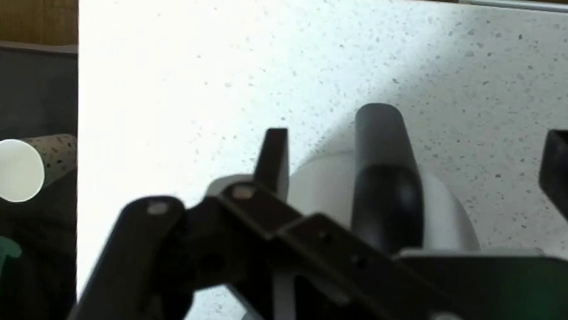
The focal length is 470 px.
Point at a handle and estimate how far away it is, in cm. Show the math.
Location: (388, 201)
Edge pixels: (355, 178), (420, 178)
Size in the image = 420 - 355 = 65 px
Actual size ≈ 2.6 cm
Distance = focal length * actual size / size in the image = 470 * 2.6 / 65 = 18.8 cm
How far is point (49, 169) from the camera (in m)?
0.65
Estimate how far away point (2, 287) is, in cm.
68.6
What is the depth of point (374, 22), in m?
0.32
